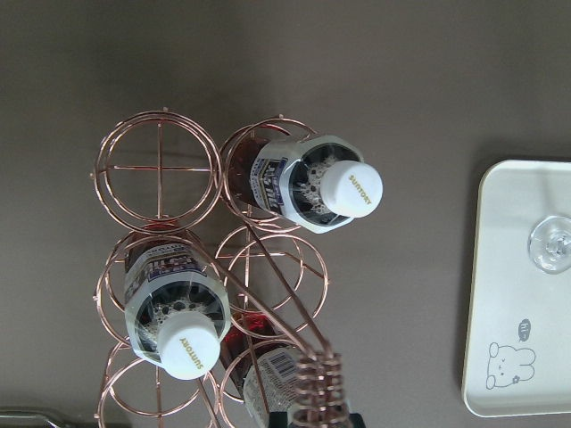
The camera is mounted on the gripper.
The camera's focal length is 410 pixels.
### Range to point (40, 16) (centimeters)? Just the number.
39.5

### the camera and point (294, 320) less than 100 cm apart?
Yes.

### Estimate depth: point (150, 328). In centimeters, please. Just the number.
25.3

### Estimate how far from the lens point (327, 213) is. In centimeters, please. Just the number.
26.8

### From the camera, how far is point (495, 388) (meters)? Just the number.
0.503

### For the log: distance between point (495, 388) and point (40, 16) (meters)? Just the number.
0.642

